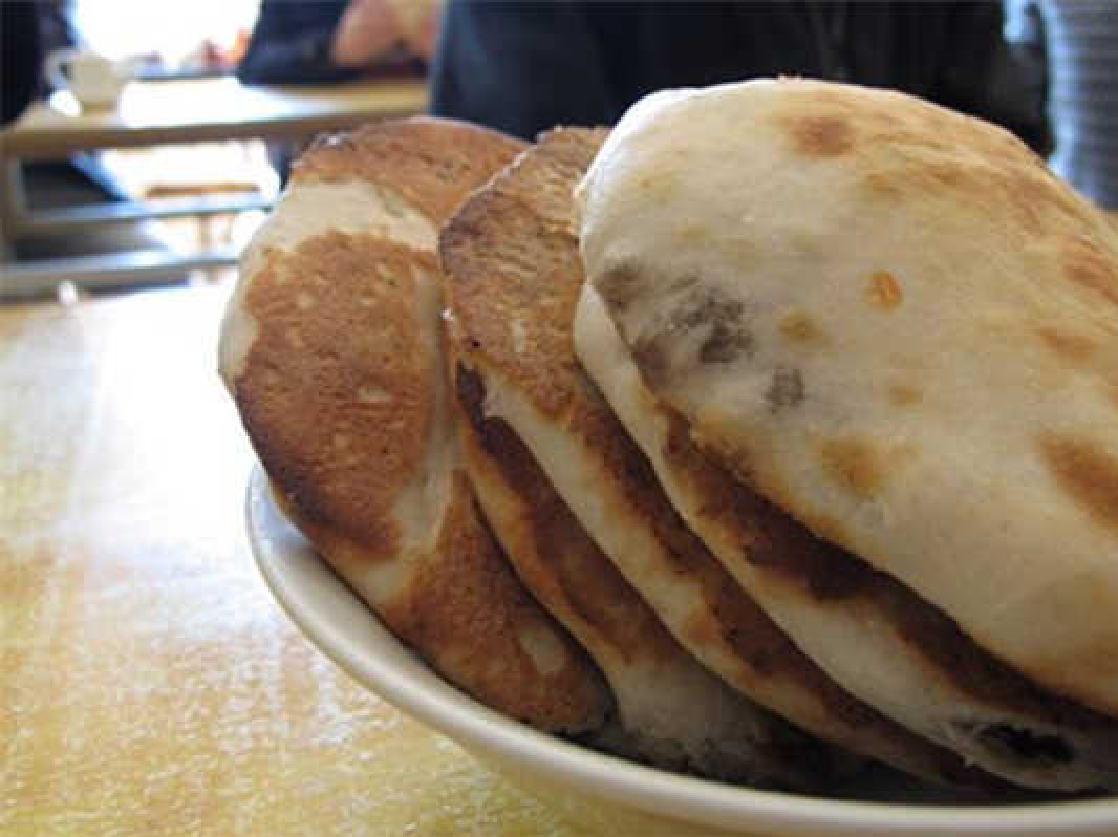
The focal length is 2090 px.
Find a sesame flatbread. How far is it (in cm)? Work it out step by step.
Location: (611, 470)
Edges: (460, 212), (938, 779)
Size in pixels = √((938 − 460)² + (779 − 212)²) = 742 px
True size ≈ 13.0 cm
Depth = focal length × true size / size in pixels = 2090 × 13.0 / 742 = 36.6 cm
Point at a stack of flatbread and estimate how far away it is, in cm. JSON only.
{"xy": [766, 441], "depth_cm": 32.7}
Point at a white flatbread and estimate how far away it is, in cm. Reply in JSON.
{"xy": [942, 382], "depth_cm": 32.8}
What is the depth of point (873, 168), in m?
0.36
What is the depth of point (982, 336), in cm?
33.5
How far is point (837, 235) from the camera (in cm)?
34.6
